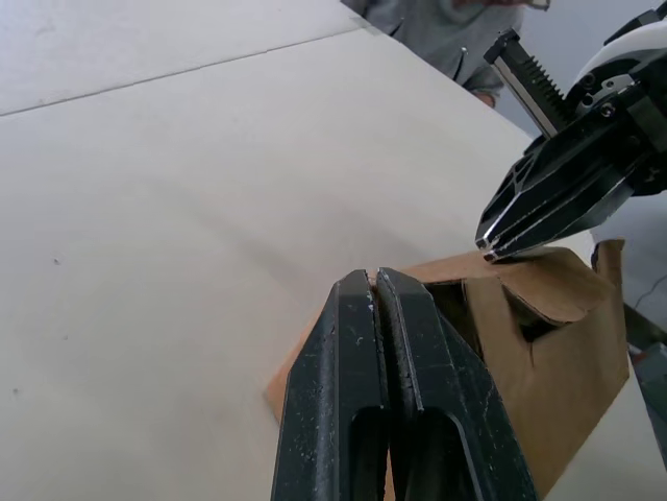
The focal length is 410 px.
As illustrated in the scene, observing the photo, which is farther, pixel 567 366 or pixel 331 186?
pixel 331 186

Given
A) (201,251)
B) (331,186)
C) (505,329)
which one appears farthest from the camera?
(331,186)

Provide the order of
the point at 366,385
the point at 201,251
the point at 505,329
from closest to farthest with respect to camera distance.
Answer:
the point at 366,385, the point at 505,329, the point at 201,251

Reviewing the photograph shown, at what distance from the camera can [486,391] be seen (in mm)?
63

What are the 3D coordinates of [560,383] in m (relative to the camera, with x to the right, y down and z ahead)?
(0.065, 0.038, 0.117)

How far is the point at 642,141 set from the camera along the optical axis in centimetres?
13.9

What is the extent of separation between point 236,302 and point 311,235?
0.067 meters

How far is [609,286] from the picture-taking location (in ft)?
0.518

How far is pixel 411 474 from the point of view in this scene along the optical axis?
0.061 m

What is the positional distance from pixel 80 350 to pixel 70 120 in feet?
0.416

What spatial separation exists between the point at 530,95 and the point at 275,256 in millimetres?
129

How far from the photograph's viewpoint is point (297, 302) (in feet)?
0.602

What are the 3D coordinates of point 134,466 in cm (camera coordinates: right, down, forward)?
(-5.4, 5.9, 11.0)

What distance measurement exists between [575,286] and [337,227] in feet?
0.417

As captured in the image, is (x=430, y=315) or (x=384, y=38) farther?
(x=384, y=38)

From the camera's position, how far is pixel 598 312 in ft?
0.475

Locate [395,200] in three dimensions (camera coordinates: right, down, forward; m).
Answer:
(0.043, -0.034, 0.288)

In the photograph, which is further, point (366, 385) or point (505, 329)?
point (505, 329)

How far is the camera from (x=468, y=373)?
0.065 meters

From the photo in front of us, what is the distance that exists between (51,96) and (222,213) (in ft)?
0.337

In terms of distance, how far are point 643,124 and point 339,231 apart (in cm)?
14.5

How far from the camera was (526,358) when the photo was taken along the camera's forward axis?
0.110 m

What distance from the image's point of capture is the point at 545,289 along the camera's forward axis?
132 millimetres
